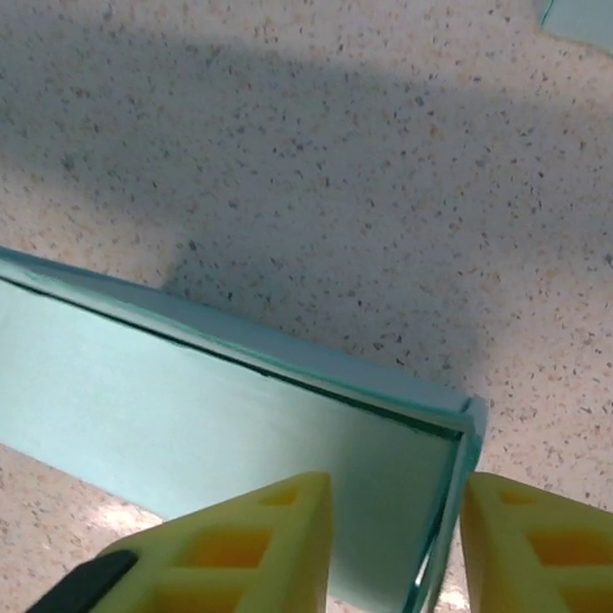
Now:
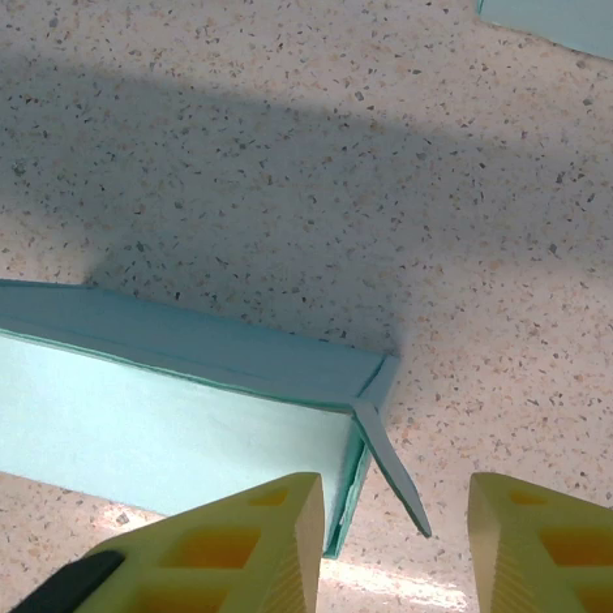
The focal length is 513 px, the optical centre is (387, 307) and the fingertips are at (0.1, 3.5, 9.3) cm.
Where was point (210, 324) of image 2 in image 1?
[257, 327]
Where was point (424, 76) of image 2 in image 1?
[485, 83]
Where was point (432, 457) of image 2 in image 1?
[485, 463]
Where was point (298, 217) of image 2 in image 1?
[355, 220]
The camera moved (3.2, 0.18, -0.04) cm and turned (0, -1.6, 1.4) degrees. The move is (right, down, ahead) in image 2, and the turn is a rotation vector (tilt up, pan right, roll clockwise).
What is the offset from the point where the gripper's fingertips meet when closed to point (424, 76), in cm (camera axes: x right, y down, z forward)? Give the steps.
Same point in image 1: (485, 83)
Lens distortion: small
Corrected for the turn = (485, 83) rotated by (0, 1.6, -1.4) degrees = (494, 79)
Parallax in x = 494 - 424 = 70 px
Pixels from centre = 494 - 387 = 107 px
Depth = (focal length * move right - pixels from centre * move ahead) / parallax = (513 * 3.2 - 107 * (-0.04)) / 70 = (1641.6 - (-4.28)) / 70 = 1645.88 / 70 = 23.5 cm
Right of the camera ≈ 1.7 cm
Down from the camera ≈ -10.7 cm
From the fingertips = (right, down, depth) - fingertips = (1.7, -10.7, 23.5) - (0.1, 3.5, 9.3) = (1.6, -14.2, 14.2) cm
Between the fingers? no
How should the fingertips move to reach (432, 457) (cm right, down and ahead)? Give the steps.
Same point in image 1: (485, 463)
Lens distortion: small
Corrected for the turn = (485, 463) rotated by (0, 1.6, -1.4) degrees = (504, 461)
Parallax in x = 504 - 432 = 72 px
Pixels from centre = 504 - 387 = 117 px
Depth = (focal length * move right - pixels from centre * move ahead) / parallax = (513 * 3.2 - 117 * (-0.04)) / 72 = (1641.6 - (-4.68)) / 72 = 1646.28 / 72 = 22.9 cm
Right of the camera = (x - centre x) * depth / focal length = (432 - 387) * 22.9 / 513 = 2.0 cm
Down from the camera = (y - centre y) * depth / focal length = (457 - 307) * 22.9 / 513 = 6.7 cm
From the fingertips = (right, down, depth) - fingertips = (2.0, 6.7, 22.9) - (0.1, 3.5, 9.3) = (1.9, 3.2, 13.6) cm
Between the fingers? no
